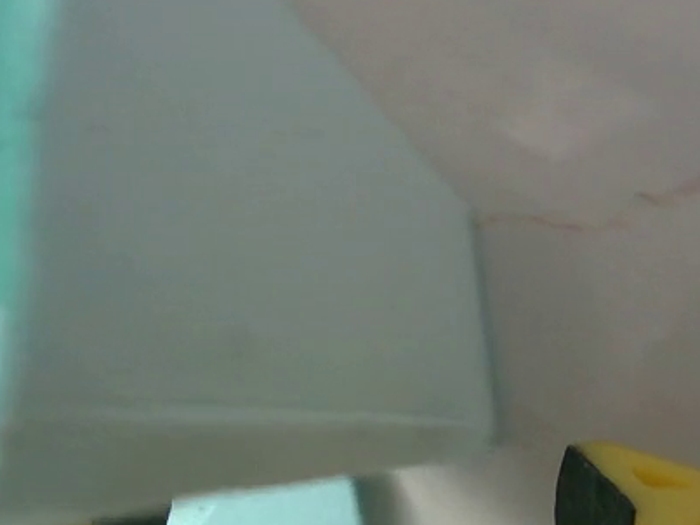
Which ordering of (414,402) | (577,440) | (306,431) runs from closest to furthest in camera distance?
(306,431)
(414,402)
(577,440)

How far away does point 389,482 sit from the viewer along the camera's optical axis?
0.424ft

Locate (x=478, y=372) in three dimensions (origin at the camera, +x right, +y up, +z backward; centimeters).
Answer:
(2.2, -1.9, -11.7)

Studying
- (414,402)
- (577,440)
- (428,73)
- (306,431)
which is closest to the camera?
(306,431)

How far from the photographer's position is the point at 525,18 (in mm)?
129

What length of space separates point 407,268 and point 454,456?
0.108ft

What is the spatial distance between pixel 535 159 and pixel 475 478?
5.9 centimetres

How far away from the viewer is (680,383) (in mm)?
109

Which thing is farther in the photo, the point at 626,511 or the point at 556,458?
the point at 556,458

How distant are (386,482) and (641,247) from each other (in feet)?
0.205

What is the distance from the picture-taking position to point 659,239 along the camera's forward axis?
0.372ft

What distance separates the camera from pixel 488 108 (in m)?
0.130

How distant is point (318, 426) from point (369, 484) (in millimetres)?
62

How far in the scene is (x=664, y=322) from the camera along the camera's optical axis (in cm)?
11.1

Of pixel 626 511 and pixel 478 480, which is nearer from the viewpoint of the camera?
pixel 626 511

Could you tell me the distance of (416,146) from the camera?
13.6cm

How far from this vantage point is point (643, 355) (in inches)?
4.42

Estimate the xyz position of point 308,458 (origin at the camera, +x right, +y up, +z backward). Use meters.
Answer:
(-0.004, -0.021, -0.074)

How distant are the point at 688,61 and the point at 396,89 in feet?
0.180

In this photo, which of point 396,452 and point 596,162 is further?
point 596,162

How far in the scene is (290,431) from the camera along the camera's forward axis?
70 millimetres

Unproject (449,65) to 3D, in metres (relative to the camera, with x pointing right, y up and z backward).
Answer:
(0.020, 0.040, -0.135)

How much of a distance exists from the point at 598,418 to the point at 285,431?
0.216 feet
